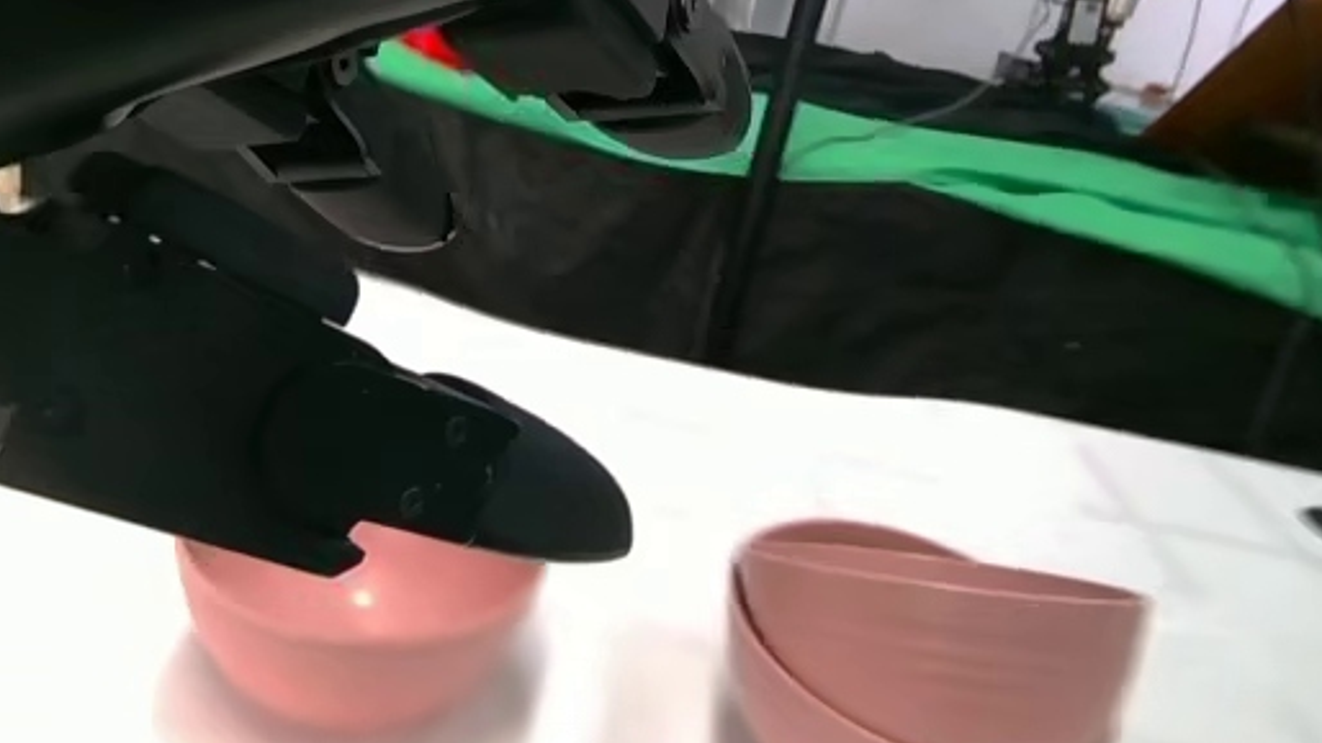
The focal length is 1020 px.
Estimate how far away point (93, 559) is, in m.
0.36
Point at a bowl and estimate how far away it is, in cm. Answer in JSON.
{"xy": [376, 646], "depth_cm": 25.6}
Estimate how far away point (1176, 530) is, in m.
0.54
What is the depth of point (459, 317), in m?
0.64
